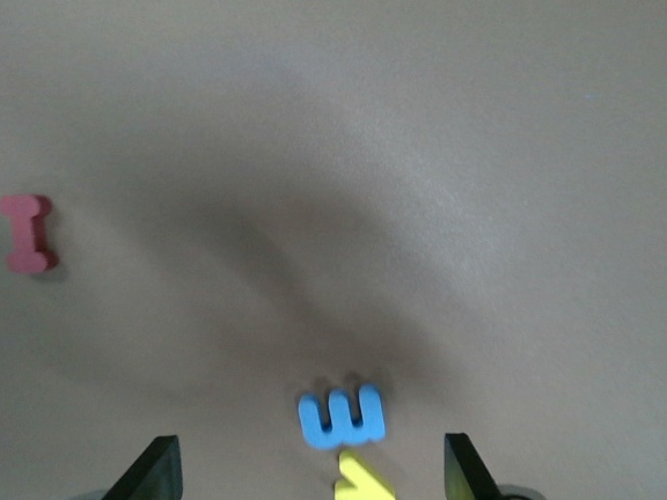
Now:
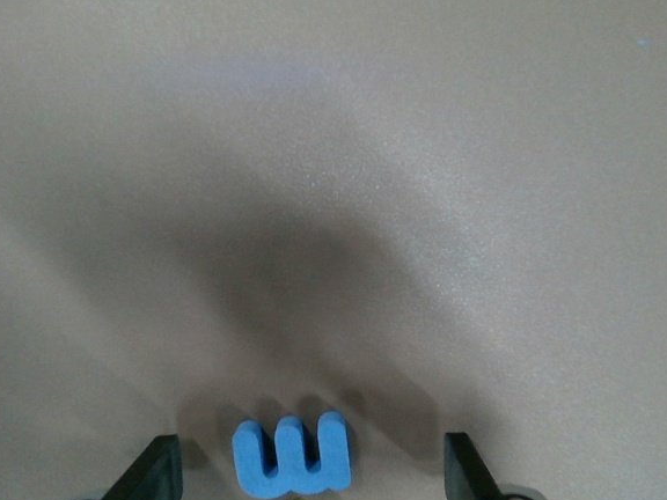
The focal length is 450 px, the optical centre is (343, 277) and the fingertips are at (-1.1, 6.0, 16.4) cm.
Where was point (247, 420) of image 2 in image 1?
[306, 394]
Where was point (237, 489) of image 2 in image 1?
[303, 443]
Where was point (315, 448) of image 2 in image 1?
[358, 410]
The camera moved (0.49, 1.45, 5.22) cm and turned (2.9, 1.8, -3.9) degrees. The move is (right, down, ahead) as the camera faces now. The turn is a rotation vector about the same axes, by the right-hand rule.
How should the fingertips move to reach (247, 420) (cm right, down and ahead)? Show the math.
Same point in image 1: (306, 394)
Lens distortion: small
With the camera's turn undone = (306, 394) rotated by (-2.9, -1.8, 3.9) degrees = (282, 416)
Shift in x = 282 − 247 = 35 px
Pixels from centre = 282 − 343 = -61 px
Depth = (focal length × move right − pixels from centre × move ahead) ÷ shift = (450 × 0.49 − (-61) × 5.22) ÷ 35 = (220.5 − (-318.42)) ÷ 35 = 538.92 ÷ 35 = 15.4 cm
Right of the camera = (x − centre x) × depth ÷ focal length = (247 − 343) × 15.4 ÷ 450 = -3.3 cm
Down from the camera = (y − centre y) × depth ÷ focal length = (420 − 277) × 15.4 ÷ 450 = 4.9 cm
Offset = (right, down, depth) − fingertips = (-3.3, 4.9, 15.4) − (-1.1, 6.0, 16.4) = (-2.2, -1.1, -1.0) cm
Between the fingers? maybe
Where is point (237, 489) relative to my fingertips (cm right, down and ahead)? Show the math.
Same point in image 1: (303, 443)
Lens distortion: small
With the camera's turn undone = (303, 443) rotated by (-2.9, -1.8, 3.9) degrees = (275, 466)
Shift in x = 275 − 237 = 38 px
Pixels from centre = 275 − 343 = -68 px
Depth = (focal length × move right − pixels from centre × move ahead) ÷ shift = (450 × 0.49 − (-68) × 5.22) ÷ 38 = (220.5 − (-354.96)) ÷ 38 = 575.46 ÷ 38 = 15.1 cm
Right of the camera = (x − centre x) × depth ÷ focal length = (237 − 343) × 15.1 ÷ 450 = -3.6 cm
Down from the camera = (y − centre y) × depth ÷ focal length = (489 − 277) × 15.1 ÷ 450 = 7.1 cm
Offset = (right, down, depth) − fingertips = (-3.6, 7.1, 15.1) − (-1.1, 6.0, 16.4) = (-2.5, 1.1, -1.3) cm
Between the fingers? maybe
